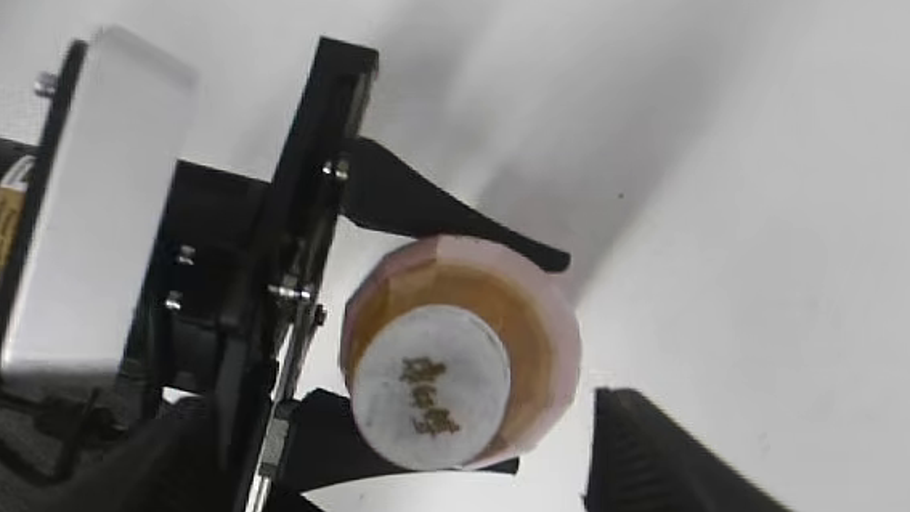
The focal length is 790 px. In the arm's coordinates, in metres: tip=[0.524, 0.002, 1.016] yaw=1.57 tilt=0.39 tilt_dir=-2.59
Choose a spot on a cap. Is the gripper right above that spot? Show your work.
Cap: pixel (430, 381)
Where the gripper would land: (429, 417)
Gap right in the image ≈ 0.000 m
Gap up in the image ≈ 0.007 m
Image right, in the arm's axes = (cos(yaw), sin(yaw)) = (cos(1.57), sin(1.57)) = (0.001, 1.000)
Image up, in the arm's axes = (-sin(yaw), cos(yaw)) = (-1.000, 0.001)
Move = gap right × image right + gap up × image up = 0.000 × (0.001, 1.000) + 0.007 × (-1.000, 0.001) = (-0.007, 0.000) m
New position = tip + move = (0.524, 0.002) + (-0.007, 0.000) = (0.517, 0.002) m
Distance to move = √((-0.007)² + 0.000²) = 0.007 m
Lined up (within 0.02 m)? 0.007 < 0.02, so yes
